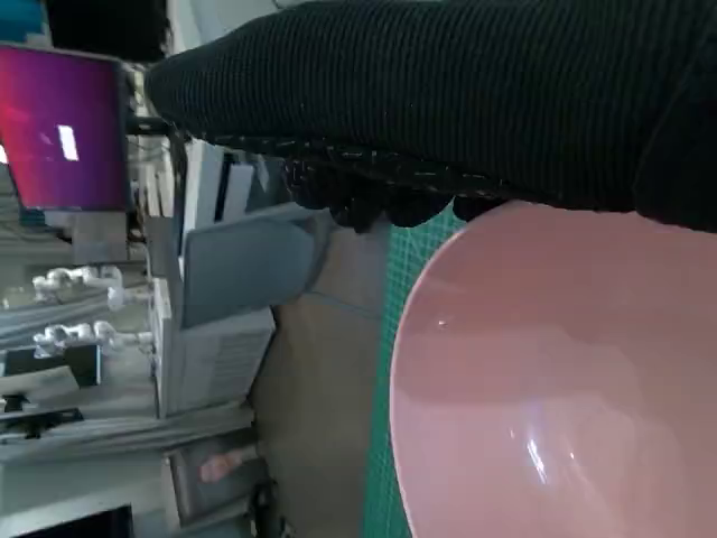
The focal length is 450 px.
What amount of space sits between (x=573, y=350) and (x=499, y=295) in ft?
0.102

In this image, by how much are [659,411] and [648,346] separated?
0.066ft

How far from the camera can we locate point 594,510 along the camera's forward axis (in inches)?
5.61

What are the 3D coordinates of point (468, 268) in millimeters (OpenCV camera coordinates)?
(33, 0, 134)

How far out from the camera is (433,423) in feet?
0.507

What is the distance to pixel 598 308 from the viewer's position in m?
0.134

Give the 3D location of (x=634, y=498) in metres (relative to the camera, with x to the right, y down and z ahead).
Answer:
(0.083, 0.069, 0.135)

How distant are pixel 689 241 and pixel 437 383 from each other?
8.3 cm

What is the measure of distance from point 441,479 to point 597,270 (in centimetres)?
8.5

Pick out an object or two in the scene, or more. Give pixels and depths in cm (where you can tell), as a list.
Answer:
- glove (471, 101)
- bowl (559, 380): 14.9 cm

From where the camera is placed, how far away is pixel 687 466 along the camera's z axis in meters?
0.126

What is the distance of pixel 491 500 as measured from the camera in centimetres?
15.2

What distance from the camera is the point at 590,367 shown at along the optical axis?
0.143 metres

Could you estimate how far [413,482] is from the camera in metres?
0.153

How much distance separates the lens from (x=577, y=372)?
0.479 feet
